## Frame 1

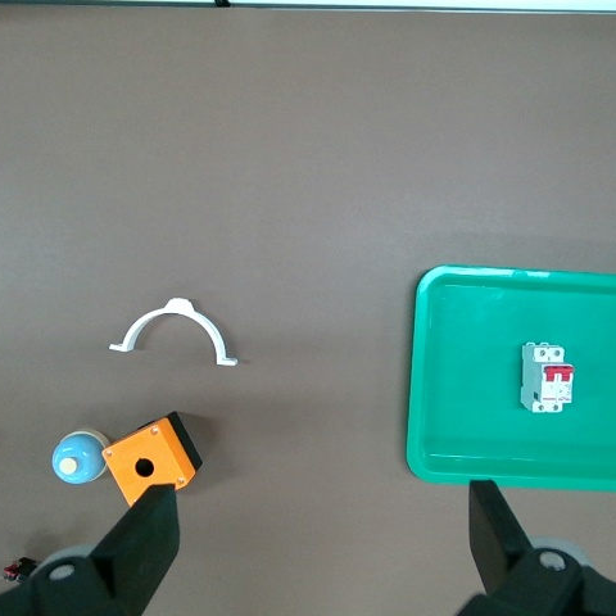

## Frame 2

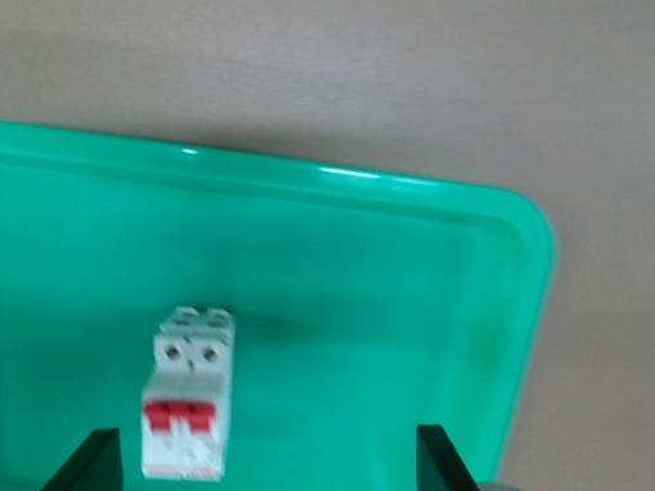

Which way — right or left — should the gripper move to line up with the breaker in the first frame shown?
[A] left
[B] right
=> [B] right
